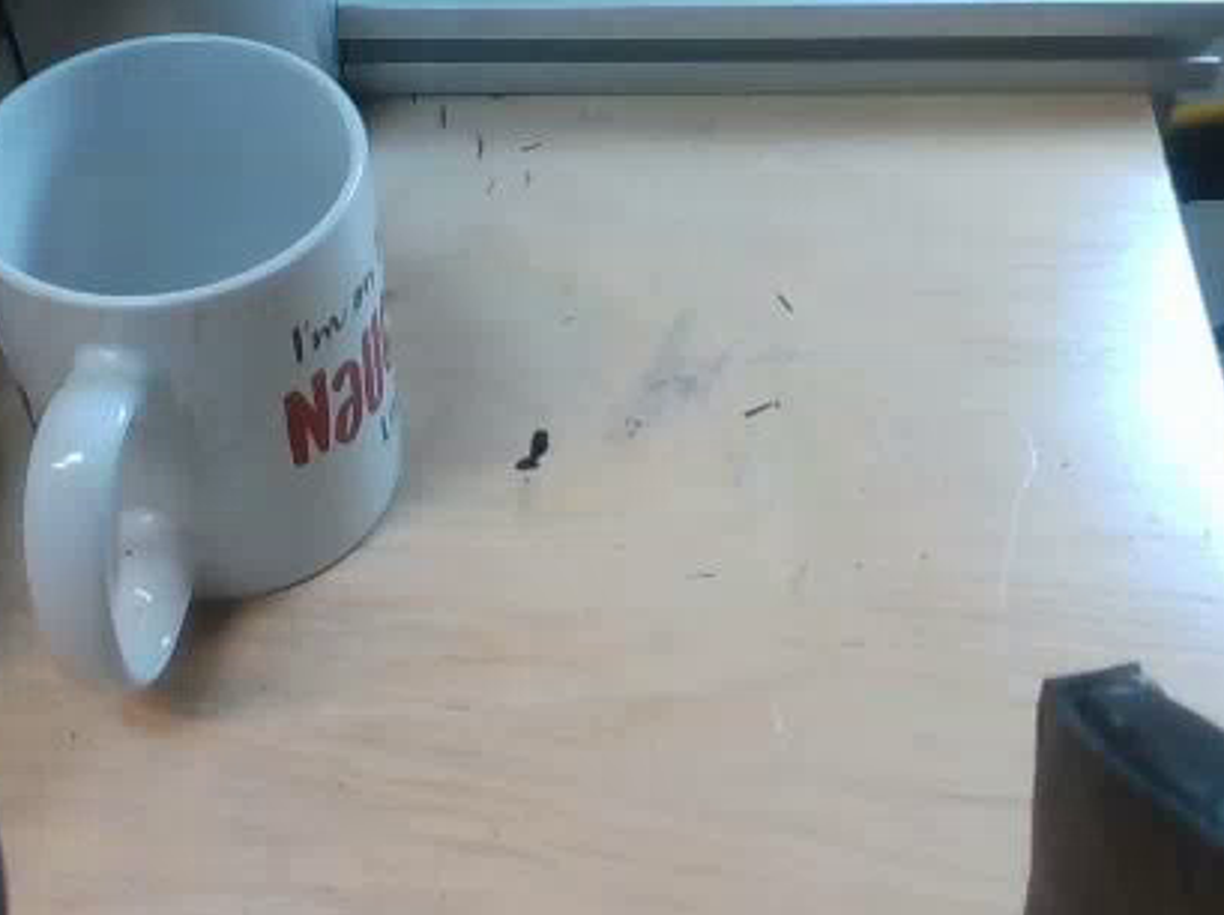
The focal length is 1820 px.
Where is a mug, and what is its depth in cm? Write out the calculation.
Position in the image: (166, 198)
Endpoints: (133, 40), (244, 594)
Apparent size = √((244 - 133)² + (594 - 40)²) = 565 px
Physical size ≈ 12.2 cm
Depth = focal length × physical size / apparent size = 1820 × 12.2 / 565 = 39.3 cm
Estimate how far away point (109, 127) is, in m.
0.394
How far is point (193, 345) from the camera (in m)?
0.346
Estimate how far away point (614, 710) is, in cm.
39.0
